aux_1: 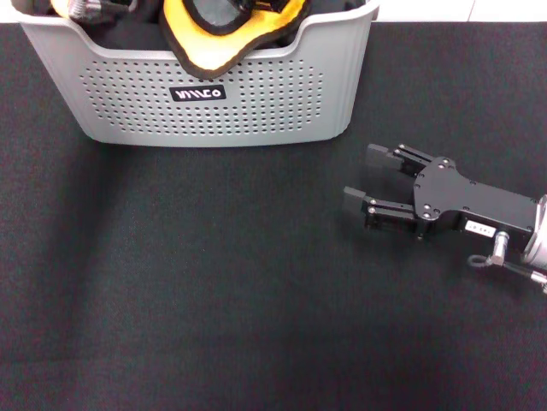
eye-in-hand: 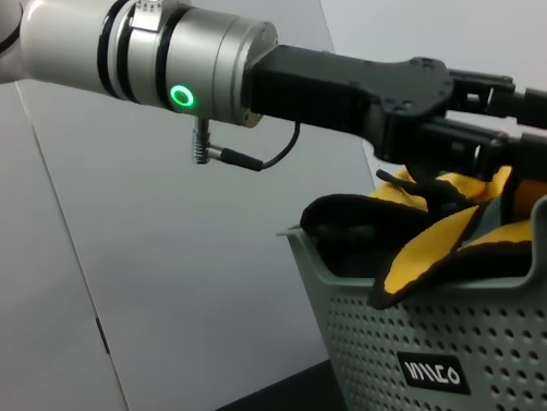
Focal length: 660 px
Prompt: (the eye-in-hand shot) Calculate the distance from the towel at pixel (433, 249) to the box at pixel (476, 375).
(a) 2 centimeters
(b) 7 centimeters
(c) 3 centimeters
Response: b

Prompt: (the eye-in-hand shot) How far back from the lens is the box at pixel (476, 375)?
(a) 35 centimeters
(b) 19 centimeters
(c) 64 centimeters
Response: a

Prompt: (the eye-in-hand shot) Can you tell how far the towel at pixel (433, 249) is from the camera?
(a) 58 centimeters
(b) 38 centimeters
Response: b

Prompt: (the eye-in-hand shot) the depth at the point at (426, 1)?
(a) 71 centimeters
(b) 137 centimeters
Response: a

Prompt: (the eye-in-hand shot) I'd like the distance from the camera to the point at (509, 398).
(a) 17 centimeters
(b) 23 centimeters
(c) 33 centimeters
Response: c

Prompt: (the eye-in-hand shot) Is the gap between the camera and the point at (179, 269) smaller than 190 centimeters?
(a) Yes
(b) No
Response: a

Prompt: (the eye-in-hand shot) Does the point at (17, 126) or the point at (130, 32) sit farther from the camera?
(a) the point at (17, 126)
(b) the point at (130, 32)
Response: a

